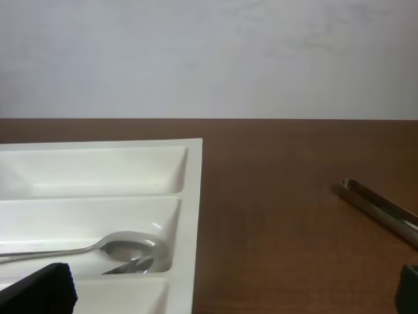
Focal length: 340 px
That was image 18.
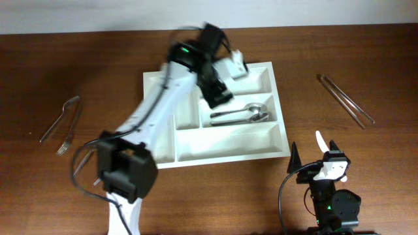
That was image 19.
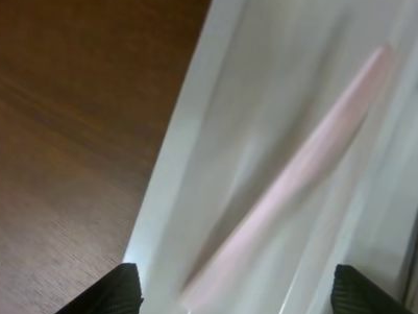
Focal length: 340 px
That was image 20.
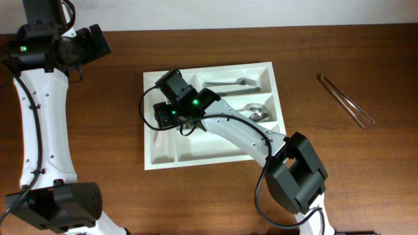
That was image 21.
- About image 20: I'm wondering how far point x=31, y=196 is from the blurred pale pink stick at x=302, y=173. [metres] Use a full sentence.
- The segment joining the blurred pale pink stick at x=302, y=173 and point x=31, y=196 has a length of 0.214m.
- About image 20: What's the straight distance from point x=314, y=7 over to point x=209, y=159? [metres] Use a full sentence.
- In the real scene, point x=314, y=7 and point x=209, y=159 are separated by 0.108m, point to point.
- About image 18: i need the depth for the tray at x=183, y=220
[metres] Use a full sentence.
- The camera is separated from the tray at x=183, y=220 by 0.304m.
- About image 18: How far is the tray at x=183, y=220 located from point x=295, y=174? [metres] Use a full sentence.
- Measured in 3D, the distance from the tray at x=183, y=220 to point x=295, y=174 is 0.211m.
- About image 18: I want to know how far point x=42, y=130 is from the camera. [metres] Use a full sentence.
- Point x=42, y=130 appears at a camera distance of 0.611m.
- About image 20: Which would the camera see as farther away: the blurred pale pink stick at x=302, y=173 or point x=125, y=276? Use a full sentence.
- Of the pair the blurred pale pink stick at x=302, y=173 and point x=125, y=276, the one farther out is the blurred pale pink stick at x=302, y=173.
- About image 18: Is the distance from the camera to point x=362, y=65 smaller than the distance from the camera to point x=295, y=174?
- no
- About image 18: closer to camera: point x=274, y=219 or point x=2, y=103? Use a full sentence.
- Comparing point x=274, y=219 and point x=2, y=103, the smaller distance from the camera belongs to point x=274, y=219.
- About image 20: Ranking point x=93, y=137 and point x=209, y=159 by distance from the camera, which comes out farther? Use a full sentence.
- Of point x=93, y=137 and point x=209, y=159, the camera is farther from point x=93, y=137.
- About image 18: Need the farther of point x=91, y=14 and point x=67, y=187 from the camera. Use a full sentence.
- Seen from the camera, of point x=91, y=14 and point x=67, y=187 the further one is point x=91, y=14.
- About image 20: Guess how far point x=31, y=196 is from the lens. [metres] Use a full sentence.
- The range from the camera to point x=31, y=196 is 0.278m.
